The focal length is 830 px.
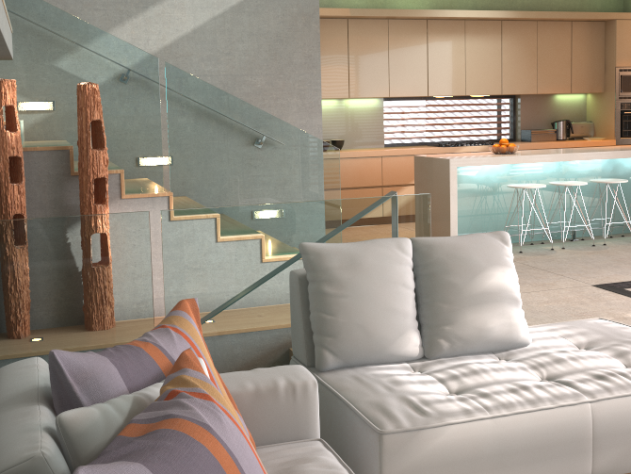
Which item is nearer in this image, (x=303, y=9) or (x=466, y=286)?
(x=466, y=286)

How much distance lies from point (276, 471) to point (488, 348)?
54.4 inches

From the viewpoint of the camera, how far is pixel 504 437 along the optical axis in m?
2.78

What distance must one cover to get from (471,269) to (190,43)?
4356mm

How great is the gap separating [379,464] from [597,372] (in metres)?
0.99

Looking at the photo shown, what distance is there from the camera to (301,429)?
2.61 meters

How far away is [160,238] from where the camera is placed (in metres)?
5.77

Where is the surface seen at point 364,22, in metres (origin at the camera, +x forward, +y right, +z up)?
(9.87, 0.59, 2.58)

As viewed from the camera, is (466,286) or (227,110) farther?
(227,110)

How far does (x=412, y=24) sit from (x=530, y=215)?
10.3 feet

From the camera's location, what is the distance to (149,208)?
572cm

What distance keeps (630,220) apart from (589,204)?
0.57 m

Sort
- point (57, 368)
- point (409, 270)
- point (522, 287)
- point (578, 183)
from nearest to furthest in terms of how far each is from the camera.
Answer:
point (57, 368) → point (409, 270) → point (522, 287) → point (578, 183)

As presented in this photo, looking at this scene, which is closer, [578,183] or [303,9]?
[303,9]

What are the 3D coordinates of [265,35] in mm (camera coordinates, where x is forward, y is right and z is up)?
(7226, -443, 1771)

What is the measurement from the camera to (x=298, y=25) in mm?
7308

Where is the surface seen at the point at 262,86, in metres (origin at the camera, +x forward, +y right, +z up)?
(7.28, -0.47, 1.33)

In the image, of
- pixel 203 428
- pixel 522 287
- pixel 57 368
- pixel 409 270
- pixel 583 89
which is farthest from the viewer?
pixel 583 89

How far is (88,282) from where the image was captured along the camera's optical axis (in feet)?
12.0

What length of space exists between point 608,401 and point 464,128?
8485 mm

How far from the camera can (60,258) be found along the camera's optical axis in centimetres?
360

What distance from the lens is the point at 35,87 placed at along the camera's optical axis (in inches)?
215

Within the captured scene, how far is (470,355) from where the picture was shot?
11.3ft
